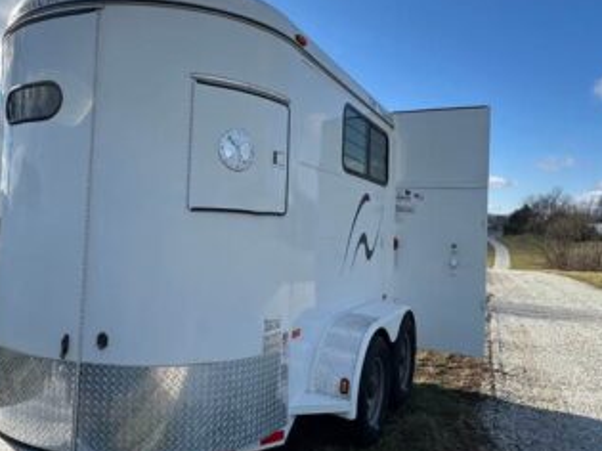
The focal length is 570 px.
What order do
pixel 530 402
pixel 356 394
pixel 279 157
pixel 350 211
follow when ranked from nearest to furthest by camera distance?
pixel 279 157, pixel 356 394, pixel 350 211, pixel 530 402

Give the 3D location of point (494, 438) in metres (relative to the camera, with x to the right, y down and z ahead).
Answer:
(1.57, 1.77, 5.15)

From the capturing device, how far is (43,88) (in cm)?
280

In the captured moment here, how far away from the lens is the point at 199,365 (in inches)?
112

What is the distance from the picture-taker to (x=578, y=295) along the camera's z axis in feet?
56.6

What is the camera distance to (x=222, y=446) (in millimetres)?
2934

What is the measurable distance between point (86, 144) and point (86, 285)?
69cm

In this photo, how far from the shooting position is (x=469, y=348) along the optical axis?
241 inches

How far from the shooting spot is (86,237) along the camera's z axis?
8.80 feet

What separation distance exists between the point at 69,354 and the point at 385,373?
9.19 ft

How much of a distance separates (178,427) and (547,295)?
1594cm

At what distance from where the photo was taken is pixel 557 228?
3808cm

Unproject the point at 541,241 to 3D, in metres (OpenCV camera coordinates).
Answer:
(15.83, 0.99, 41.32)

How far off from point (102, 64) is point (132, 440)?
1.82 m

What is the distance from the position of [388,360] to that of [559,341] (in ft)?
20.6

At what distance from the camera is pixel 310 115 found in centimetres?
368

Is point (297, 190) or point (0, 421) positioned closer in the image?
point (0, 421)

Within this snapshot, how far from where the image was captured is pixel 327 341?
3967 millimetres

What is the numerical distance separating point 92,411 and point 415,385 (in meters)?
4.53

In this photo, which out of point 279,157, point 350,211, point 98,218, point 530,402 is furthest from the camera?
point 530,402

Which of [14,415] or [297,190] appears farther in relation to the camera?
[297,190]

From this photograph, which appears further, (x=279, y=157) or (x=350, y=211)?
(x=350, y=211)

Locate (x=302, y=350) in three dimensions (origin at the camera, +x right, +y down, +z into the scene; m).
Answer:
(-0.01, 0.78, 3.67)
